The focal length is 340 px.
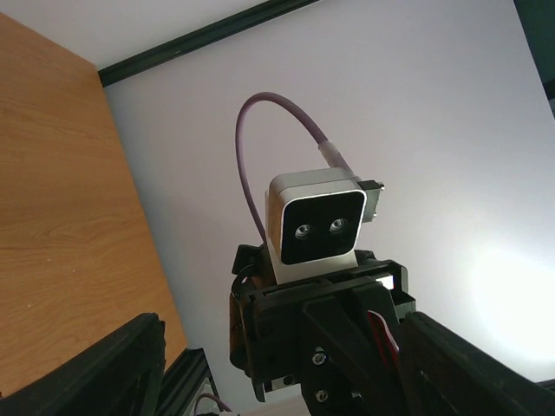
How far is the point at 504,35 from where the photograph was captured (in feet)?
2.494

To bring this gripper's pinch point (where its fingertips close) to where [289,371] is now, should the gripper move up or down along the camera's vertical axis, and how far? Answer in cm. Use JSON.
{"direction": "down", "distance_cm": 5.4}

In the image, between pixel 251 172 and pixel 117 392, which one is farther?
pixel 251 172

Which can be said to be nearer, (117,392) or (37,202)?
(117,392)

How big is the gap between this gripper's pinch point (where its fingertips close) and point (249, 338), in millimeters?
91

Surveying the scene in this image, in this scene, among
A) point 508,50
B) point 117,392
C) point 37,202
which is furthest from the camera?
point 508,50

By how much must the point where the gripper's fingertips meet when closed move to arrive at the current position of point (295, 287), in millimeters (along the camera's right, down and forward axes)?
(10, 8, 92)

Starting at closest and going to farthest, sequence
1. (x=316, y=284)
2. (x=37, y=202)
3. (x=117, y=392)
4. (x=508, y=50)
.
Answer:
(x=117, y=392), (x=316, y=284), (x=37, y=202), (x=508, y=50)

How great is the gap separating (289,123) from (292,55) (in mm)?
164

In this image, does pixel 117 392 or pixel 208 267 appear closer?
pixel 117 392

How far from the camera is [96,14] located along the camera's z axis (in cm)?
65.7

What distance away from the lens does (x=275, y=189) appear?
0.157m

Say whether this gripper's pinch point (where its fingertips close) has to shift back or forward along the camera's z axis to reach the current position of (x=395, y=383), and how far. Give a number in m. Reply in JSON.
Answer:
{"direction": "forward", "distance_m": 0.037}

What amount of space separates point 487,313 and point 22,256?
915 mm

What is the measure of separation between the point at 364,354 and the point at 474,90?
0.824m

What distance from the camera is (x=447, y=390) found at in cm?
7.2

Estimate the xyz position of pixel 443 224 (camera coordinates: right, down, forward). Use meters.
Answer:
(0.392, 0.035, 0.784)

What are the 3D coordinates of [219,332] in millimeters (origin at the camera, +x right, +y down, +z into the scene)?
(-139, 312, 857)

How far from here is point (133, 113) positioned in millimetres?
860

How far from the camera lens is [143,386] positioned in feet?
0.280

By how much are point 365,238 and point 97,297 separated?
0.572 metres

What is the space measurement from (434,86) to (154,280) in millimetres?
777

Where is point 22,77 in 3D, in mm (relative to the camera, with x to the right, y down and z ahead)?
(-423, -221, 564)

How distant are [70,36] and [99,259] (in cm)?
46.7

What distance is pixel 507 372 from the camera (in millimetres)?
60

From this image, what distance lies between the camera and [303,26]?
0.805 metres

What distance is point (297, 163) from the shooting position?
0.819 metres
